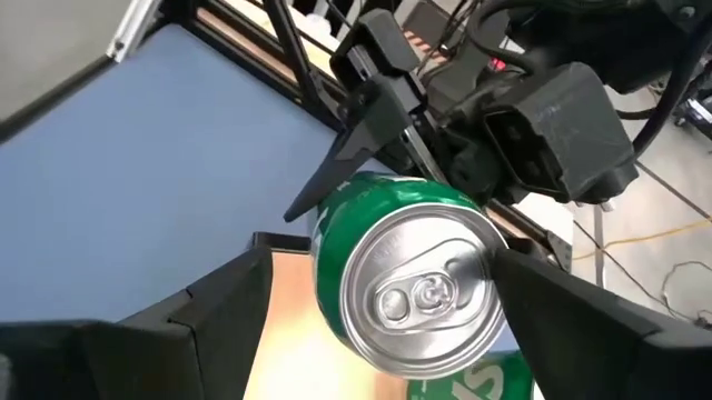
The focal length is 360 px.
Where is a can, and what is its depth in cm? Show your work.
Location: (406, 240)
Edges: (405, 377), (410, 178)
Span in the image = √((410 − 405)² + (377 − 178)²) = 199 px
Real span ≈ 6.8 cm
Distance from the camera = focal length × real span ÷ span in the image = 360 × 6.8 ÷ 199 = 12.3 cm
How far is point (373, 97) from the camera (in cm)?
18.4
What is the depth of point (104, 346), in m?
0.04
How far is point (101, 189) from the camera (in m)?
0.38
